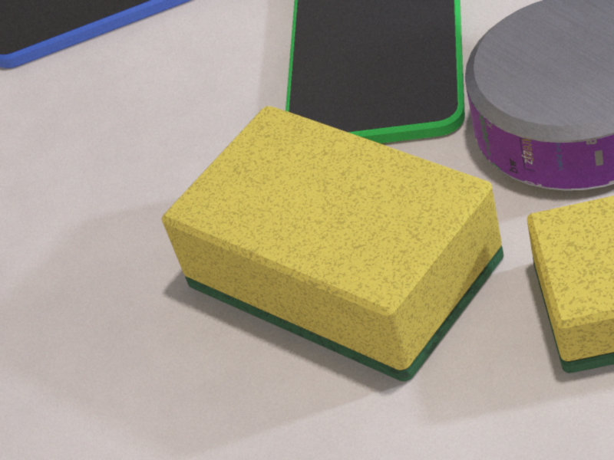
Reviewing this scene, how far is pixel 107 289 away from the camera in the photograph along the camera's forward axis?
1.960 feet

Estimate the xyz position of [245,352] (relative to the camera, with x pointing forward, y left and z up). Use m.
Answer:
(0.560, 0.023, -0.046)

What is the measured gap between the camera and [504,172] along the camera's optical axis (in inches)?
23.16

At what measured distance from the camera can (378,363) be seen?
0.536m

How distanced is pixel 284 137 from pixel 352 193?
4.4cm

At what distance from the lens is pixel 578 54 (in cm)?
58.1

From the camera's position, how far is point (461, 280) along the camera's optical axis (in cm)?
54.1

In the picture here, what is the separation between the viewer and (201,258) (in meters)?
0.562

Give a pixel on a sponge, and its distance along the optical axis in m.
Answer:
(338, 239), 0.533 m

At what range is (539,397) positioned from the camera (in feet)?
1.699

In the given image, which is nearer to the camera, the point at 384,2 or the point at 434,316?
the point at 434,316

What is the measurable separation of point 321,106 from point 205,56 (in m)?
0.080

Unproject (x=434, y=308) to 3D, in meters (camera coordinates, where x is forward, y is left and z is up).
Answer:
(0.530, -0.045, -0.028)

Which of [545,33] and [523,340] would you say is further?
[545,33]

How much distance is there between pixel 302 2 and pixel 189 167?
0.103m

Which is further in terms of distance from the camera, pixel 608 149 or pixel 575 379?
pixel 608 149

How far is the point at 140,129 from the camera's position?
0.660m

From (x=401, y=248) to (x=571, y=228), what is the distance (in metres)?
0.062
